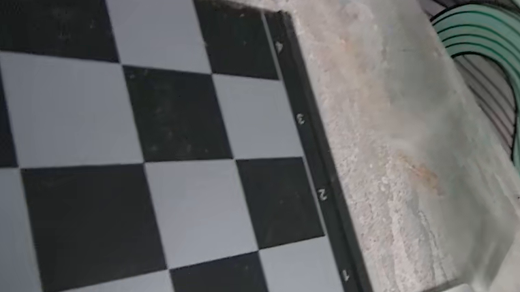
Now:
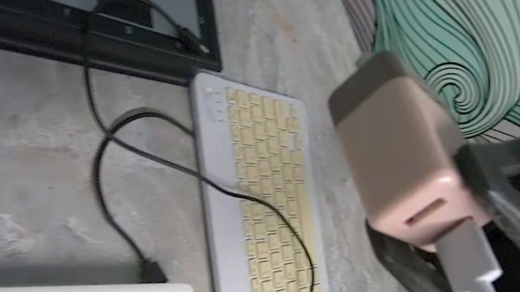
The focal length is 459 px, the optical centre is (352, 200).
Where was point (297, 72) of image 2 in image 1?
[453, 237]
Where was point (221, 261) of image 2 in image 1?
out of view
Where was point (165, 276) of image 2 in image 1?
out of view
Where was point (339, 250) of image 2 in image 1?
out of view
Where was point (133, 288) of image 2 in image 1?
out of view
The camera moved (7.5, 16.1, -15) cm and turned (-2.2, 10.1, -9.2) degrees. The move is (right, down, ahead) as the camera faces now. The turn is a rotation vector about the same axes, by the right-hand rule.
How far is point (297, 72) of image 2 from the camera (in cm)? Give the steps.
Same point in image 1: (453, 237)
Lens distortion: small, but non-square pixels can throw off triangulation
Estimated depth ≈ 53.1 cm
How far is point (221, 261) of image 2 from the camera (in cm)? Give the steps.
Same point in image 1: out of view, so can't triangulate
Estimated depth ≈ 38.5 cm
